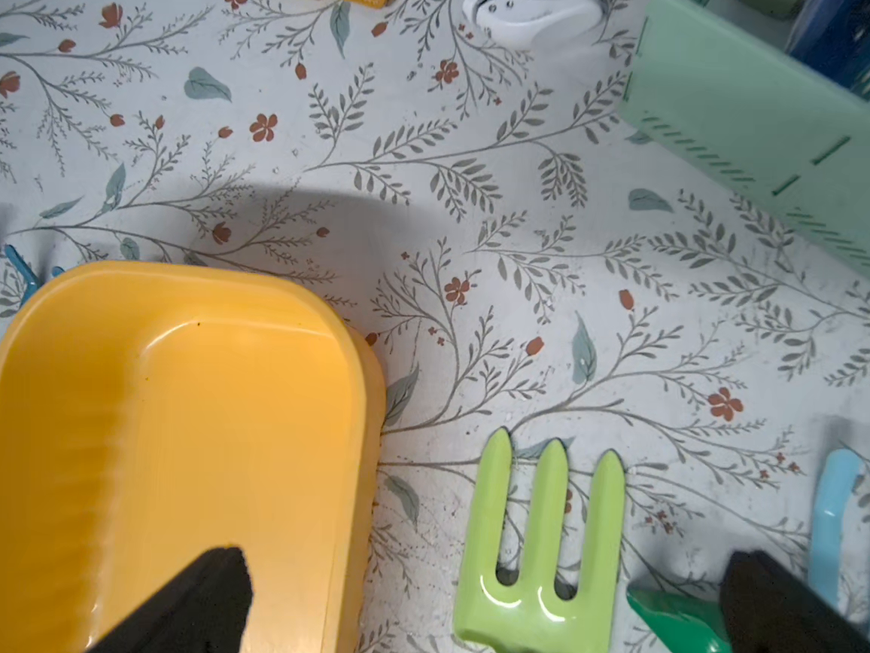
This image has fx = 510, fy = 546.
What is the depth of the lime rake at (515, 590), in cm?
23.6
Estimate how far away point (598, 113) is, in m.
0.272
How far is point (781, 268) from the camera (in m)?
0.250
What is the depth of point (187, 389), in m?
0.269
